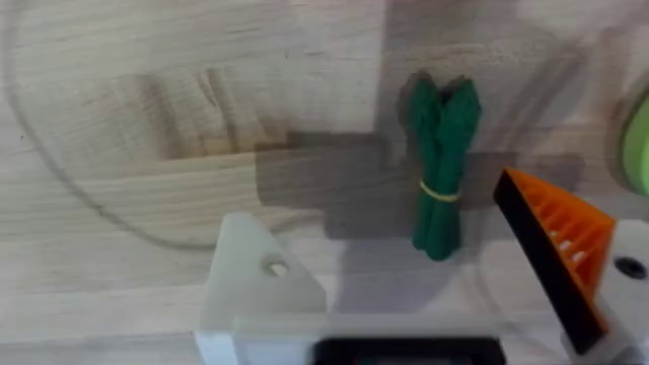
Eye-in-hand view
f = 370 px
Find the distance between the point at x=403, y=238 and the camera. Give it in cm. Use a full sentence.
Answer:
From where the picture was taken, the point at x=403, y=238 is about 22.1 centimeters away.
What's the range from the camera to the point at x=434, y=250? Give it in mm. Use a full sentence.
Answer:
From the viewpoint of this photo, the point at x=434, y=250 is 205 millimeters away.
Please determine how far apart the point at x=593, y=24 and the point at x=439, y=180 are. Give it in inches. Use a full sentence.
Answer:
The point at x=593, y=24 and the point at x=439, y=180 are 4.0 inches apart.
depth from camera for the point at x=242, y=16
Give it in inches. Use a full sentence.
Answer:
Along the camera's viewing axis, the point at x=242, y=16 is 7.0 inches out.
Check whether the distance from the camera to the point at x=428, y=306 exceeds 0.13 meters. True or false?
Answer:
true
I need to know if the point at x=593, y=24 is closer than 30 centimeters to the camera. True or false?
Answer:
true
